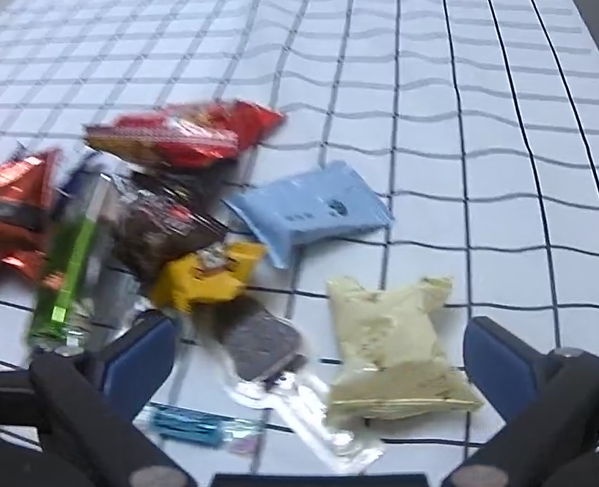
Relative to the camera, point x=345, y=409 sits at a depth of 223 mm.
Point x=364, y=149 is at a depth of 356 mm.
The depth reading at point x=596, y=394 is 76 mm.
